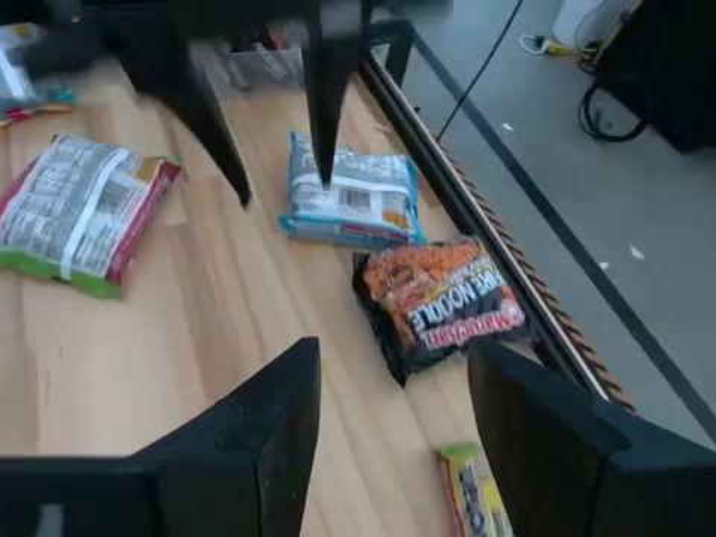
Prompt: Is the dark brown-orange packet at (x=446, y=305) in front of point (x=461, y=160), as seen from the camera? True or false?
Response: true

Prompt: Find how much deeper point (x=503, y=167) is than point (x=531, y=428) in this image. Reply in plain English.
Response: by 177.2 cm

Prompt: in the picture how much farther away point (x=103, y=400) is than point (x=218, y=145)
Reply in plain English.
Response: About 10.0 cm.

Prompt: Depth estimate for point (x=8, y=306), please. Reply in plain English.
Response: Close to 36.4 cm.

Prompt: Depth to point (x=79, y=245), please. Reply in plain English.
Response: That's 37.4 cm.

Prompt: How far from point (x=79, y=245) is point (x=218, y=145)? Reply in plain English.
Response: Roughly 20.4 cm in a straight line.

Prompt: how far apart the dark brown-orange packet at (x=446, y=305) and point (x=461, y=160)
Reply in plain English.
Response: Roughly 153.8 cm.

